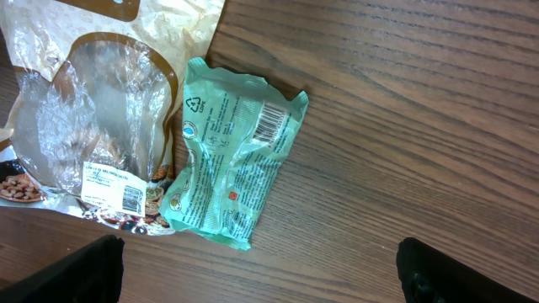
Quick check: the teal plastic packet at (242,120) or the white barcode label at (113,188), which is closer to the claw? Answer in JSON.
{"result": "teal plastic packet"}
